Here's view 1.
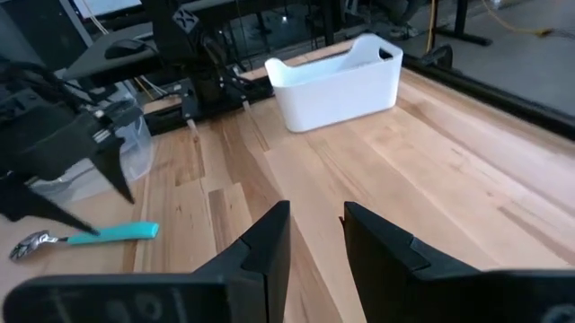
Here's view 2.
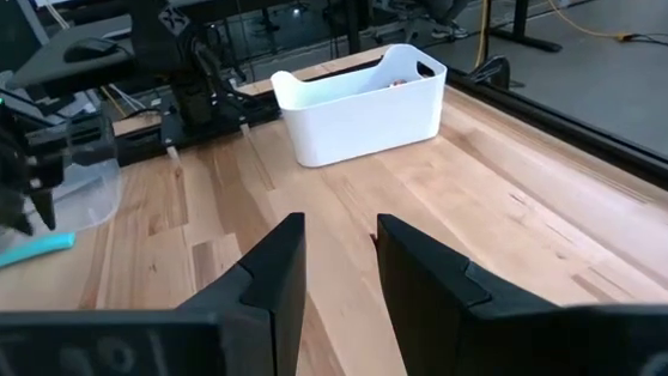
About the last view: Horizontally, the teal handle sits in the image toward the left.
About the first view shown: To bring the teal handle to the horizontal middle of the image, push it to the right.
